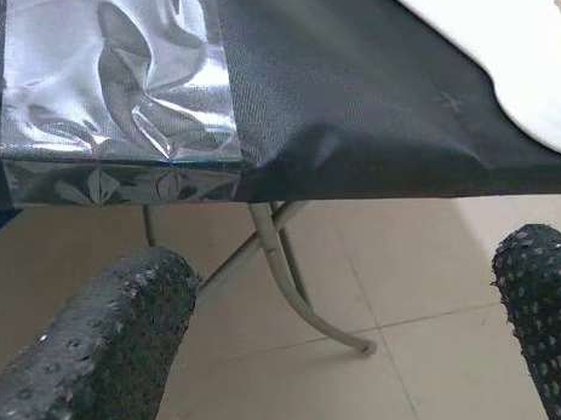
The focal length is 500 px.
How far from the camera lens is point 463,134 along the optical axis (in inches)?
7.81

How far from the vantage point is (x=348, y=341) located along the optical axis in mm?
854

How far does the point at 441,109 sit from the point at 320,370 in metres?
0.732

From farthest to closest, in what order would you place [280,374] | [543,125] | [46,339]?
[280,374]
[543,125]
[46,339]

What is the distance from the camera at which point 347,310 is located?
95.0cm

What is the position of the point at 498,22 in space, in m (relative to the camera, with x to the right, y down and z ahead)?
(0.104, -0.090, 0.230)

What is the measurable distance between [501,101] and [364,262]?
0.844 metres

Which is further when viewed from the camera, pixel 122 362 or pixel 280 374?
pixel 280 374

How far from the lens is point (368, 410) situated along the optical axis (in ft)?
2.763

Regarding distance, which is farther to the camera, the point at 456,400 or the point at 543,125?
the point at 456,400

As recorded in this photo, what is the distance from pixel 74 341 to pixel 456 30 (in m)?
0.232

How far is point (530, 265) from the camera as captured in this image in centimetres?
8.7

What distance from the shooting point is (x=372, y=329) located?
941 millimetres

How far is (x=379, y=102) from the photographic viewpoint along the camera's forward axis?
193 millimetres

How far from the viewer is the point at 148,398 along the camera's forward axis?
0.078 metres

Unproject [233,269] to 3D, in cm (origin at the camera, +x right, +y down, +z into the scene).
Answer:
(-6.1, 7.6, 64.0)

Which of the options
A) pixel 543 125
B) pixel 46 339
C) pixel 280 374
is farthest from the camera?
pixel 280 374

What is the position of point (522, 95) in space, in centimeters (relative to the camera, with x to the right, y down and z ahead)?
(10.7, -5.1, 21.1)

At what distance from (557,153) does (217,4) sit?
0.156 meters

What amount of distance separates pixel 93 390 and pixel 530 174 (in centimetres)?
19.3

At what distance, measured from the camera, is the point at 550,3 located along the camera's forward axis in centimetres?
21.3

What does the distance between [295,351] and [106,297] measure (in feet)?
2.721

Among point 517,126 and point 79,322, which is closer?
point 79,322
